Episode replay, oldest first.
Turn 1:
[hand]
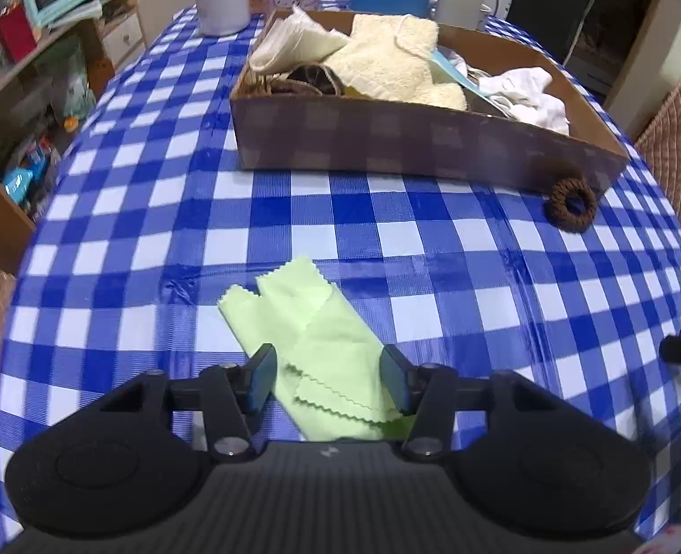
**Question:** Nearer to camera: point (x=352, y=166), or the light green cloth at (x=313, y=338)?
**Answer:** the light green cloth at (x=313, y=338)

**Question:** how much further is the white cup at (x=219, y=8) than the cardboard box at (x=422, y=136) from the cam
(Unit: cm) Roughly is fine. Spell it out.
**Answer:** twelve centimetres

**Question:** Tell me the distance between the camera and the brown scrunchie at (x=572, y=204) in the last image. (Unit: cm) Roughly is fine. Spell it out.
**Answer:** twenty-three centimetres

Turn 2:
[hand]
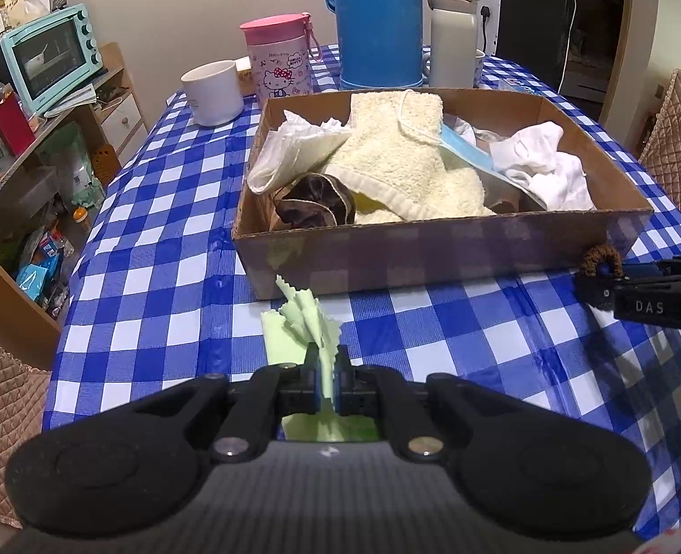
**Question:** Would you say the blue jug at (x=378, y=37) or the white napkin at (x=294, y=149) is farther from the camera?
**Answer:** the blue jug

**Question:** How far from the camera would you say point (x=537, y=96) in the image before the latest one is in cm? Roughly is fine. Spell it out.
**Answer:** twenty-five centimetres

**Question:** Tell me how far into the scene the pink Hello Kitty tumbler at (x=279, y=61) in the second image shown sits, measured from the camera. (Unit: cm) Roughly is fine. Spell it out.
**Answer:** thirty-seven centimetres

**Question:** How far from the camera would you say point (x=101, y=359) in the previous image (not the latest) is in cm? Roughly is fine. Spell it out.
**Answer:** sixteen centimetres

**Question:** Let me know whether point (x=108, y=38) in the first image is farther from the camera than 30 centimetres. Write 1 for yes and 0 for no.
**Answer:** 1

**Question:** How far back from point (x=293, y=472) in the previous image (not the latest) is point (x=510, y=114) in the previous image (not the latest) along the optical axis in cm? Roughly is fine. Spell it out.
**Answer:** eighteen centimetres

